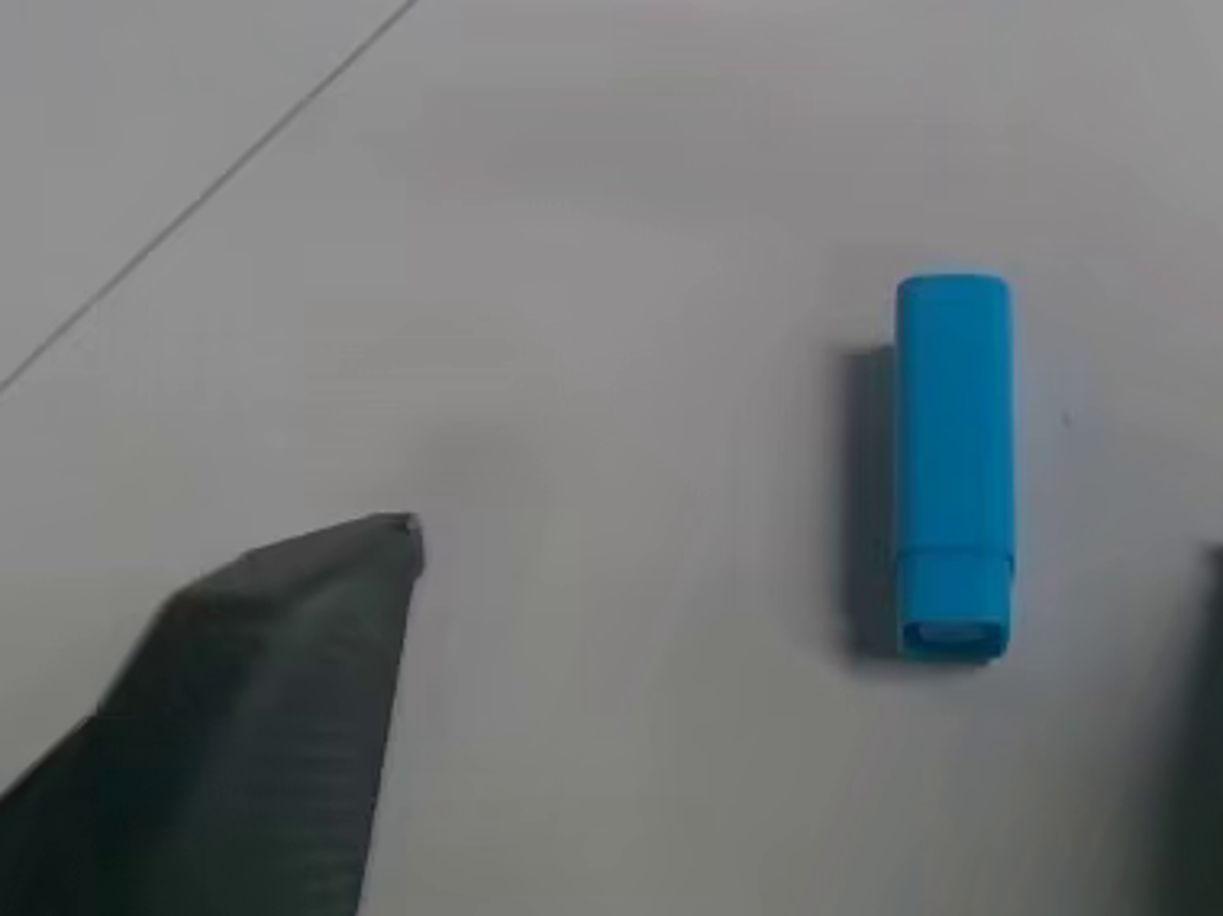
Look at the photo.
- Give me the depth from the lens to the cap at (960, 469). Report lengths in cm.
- 10.3 cm
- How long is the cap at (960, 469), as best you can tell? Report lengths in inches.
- 1.3 in
